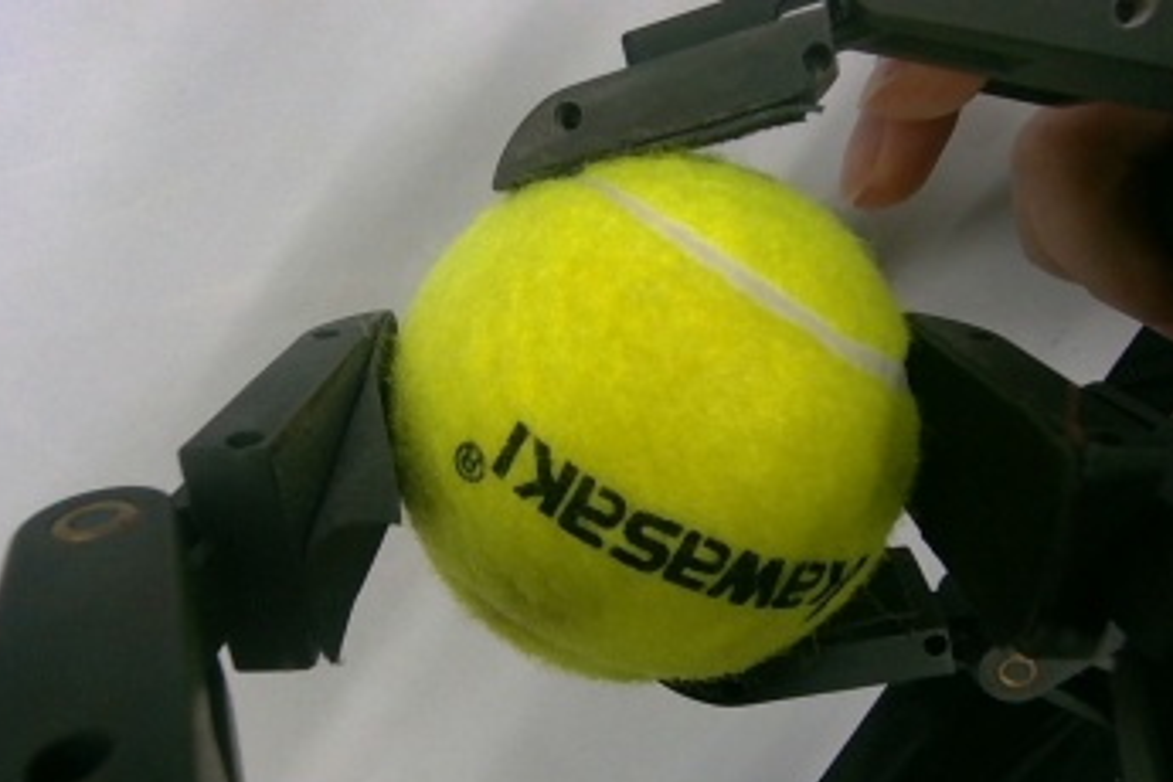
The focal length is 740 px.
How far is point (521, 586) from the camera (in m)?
0.071
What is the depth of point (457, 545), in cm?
7.5
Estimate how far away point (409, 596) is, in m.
0.183
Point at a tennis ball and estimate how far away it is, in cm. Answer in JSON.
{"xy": [654, 416], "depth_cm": 6.4}
